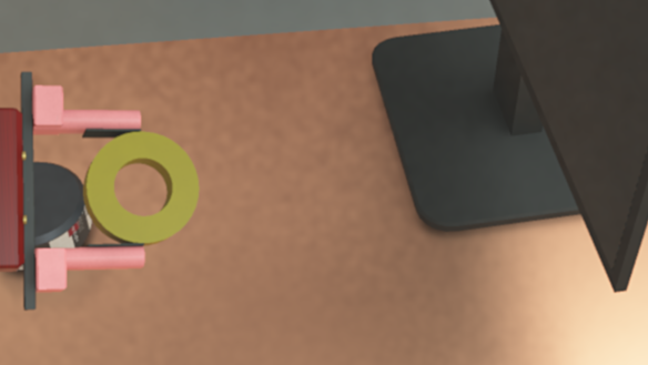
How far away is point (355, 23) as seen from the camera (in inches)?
81.52

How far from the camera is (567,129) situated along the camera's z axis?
75.3 centimetres

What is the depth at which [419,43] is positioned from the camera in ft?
3.277

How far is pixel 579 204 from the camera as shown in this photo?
75.0cm

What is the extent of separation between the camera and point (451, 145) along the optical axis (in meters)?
0.916

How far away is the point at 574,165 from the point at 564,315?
12.4 centimetres

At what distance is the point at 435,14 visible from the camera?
208.5cm

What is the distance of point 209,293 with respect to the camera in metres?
0.831

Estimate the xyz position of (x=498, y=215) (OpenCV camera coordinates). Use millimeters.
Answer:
(131, 25, 866)

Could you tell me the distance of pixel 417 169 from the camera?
899 millimetres

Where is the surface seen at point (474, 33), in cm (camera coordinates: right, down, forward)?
(13.1, -13.0, 100.7)

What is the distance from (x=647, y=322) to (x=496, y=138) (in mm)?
194

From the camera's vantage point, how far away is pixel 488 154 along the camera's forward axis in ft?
2.982

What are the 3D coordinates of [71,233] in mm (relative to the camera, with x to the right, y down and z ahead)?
(-185, 37, 837)
